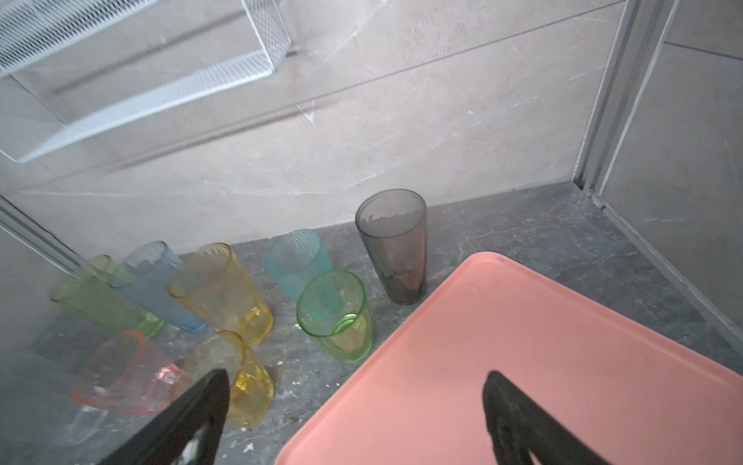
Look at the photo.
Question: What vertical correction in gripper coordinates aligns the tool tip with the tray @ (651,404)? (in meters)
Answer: It's 0.149 m down in the gripper's frame.

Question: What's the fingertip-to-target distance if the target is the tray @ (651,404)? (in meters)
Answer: 0.321 m in a straight line.

